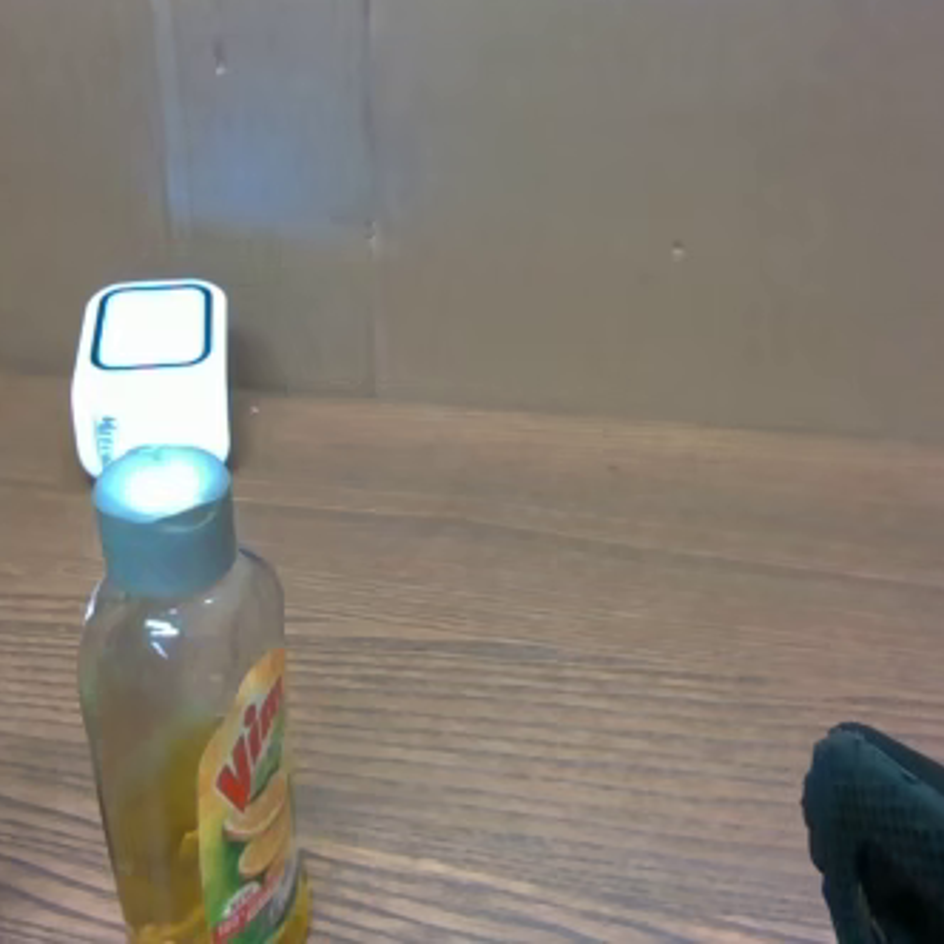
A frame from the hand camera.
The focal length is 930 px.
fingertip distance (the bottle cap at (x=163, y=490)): 0.121 m
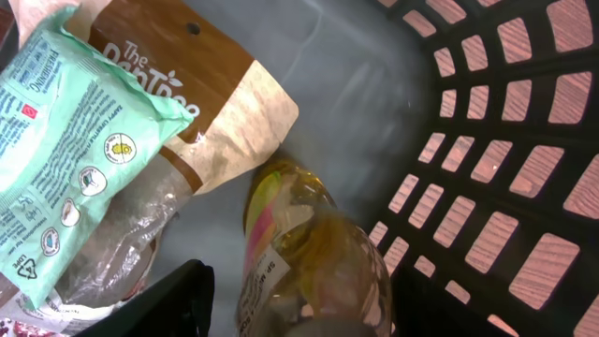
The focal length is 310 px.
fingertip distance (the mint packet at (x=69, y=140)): 0.114 m
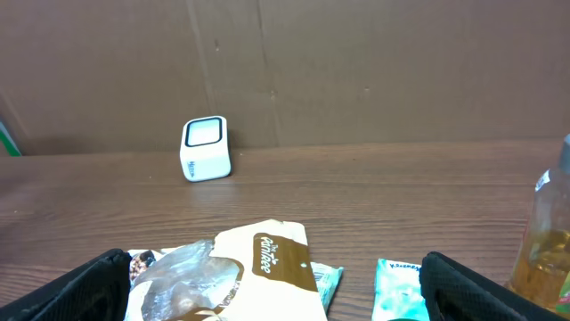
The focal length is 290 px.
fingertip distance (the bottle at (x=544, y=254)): 0.229 m
